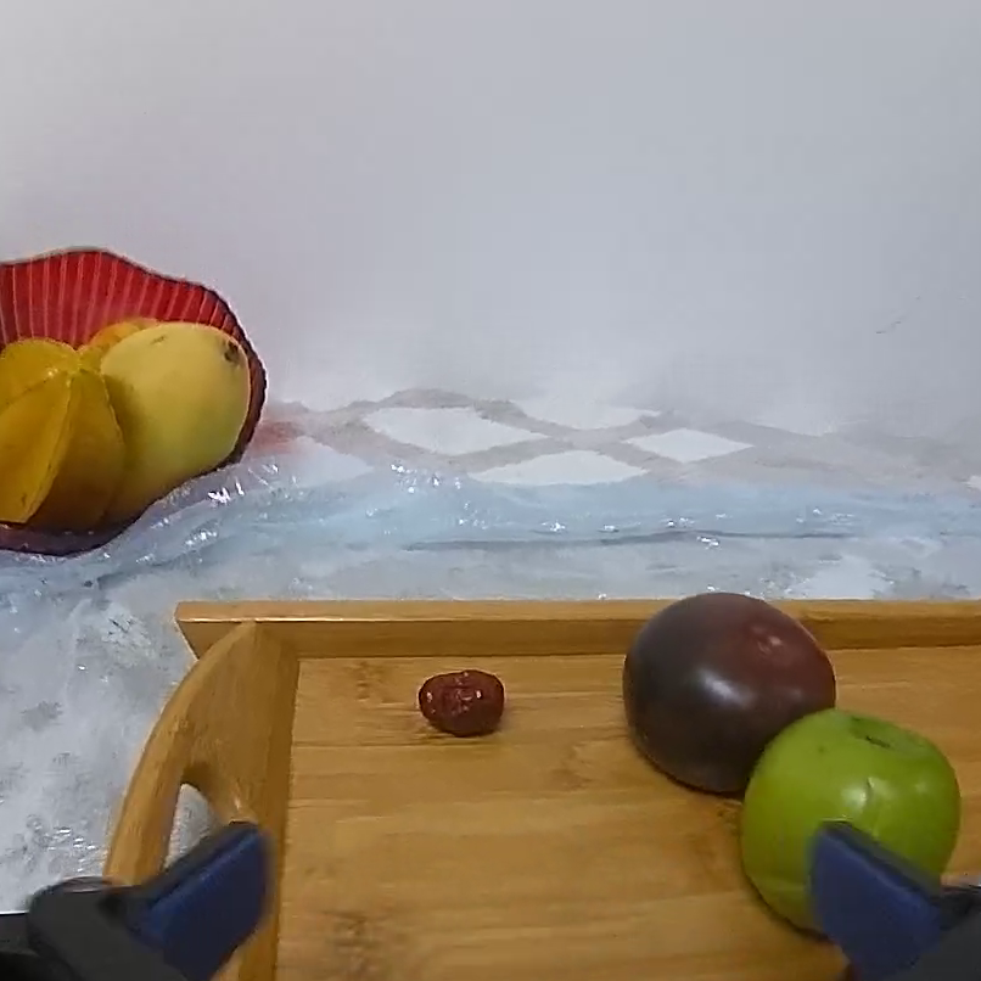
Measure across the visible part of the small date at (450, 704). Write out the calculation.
Actual span ≈ 2.7 cm
Edge pixels: (418, 704), (505, 704)
Span in pixels = 505 - 418 = 87 px
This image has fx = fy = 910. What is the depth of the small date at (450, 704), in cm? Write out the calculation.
Depth = focal length · actual span / span in pixels = 910 · 2.7 / 87 = 28.2 cm
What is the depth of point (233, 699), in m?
0.26
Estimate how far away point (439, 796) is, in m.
0.26
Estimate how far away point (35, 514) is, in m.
0.34
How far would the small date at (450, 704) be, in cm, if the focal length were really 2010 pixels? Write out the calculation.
Depth = focal length · actual span / span in pixels = 2010 · 2.7 / 87 = 62.4 cm
